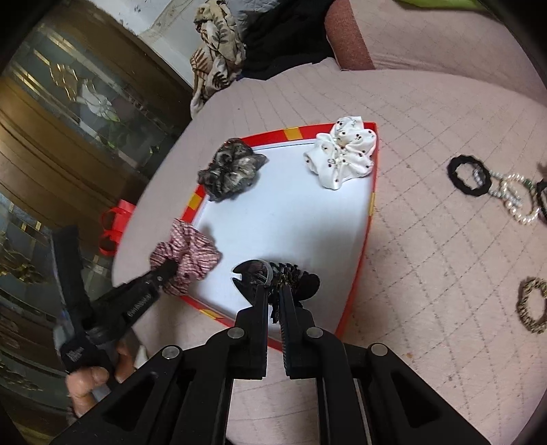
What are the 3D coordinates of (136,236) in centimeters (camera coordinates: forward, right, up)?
(48.1, -35.8, -0.1)

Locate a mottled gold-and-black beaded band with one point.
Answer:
(532,310)

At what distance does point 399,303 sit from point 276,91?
501 mm

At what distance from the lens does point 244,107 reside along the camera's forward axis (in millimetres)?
465

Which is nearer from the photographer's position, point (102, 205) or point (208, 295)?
point (208, 295)

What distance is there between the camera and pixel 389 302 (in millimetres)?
152

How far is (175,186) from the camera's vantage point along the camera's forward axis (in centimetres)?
46.1

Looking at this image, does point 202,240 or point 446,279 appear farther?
point 202,240

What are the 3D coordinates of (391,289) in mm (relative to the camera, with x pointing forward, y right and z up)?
(156, 105, -46)

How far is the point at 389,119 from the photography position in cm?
23.3

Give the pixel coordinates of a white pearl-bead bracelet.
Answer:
[513,199]

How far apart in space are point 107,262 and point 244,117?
3.050ft

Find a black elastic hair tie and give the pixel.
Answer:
(467,175)

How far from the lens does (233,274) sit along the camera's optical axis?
24.2cm

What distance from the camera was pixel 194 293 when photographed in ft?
0.857

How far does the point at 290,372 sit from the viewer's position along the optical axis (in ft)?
0.199

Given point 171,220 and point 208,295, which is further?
point 171,220

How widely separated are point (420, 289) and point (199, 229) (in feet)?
0.991

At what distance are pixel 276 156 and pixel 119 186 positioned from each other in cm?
89.5

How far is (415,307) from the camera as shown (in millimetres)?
138
